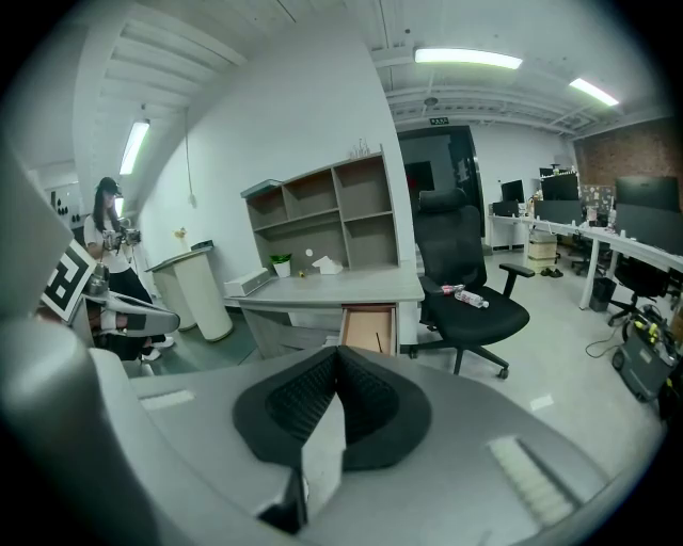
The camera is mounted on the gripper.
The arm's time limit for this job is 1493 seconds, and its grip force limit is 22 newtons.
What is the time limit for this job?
The time limit for this job is 1493 seconds.
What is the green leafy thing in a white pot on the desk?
Plant
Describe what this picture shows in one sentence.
A wide fisheye view from a gripper shows an office with a gray desk and shelves, a black swivel chair, a person standing at the left, and more workstations at the right.
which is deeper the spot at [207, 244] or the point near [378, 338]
the spot at [207, 244]
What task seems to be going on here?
The gripper seems to be working around a desk with an open drawer, perhaps to tidy up.
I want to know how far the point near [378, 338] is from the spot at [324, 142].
about 1.090m
